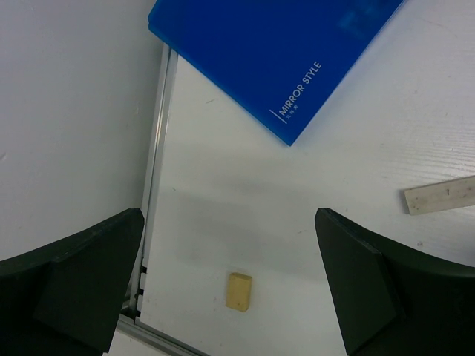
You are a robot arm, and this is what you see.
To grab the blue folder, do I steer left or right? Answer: right
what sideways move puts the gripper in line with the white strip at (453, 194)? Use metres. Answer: right: 0.163
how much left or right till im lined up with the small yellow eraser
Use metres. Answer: right: 0.006
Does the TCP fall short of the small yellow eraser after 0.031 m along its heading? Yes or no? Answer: No
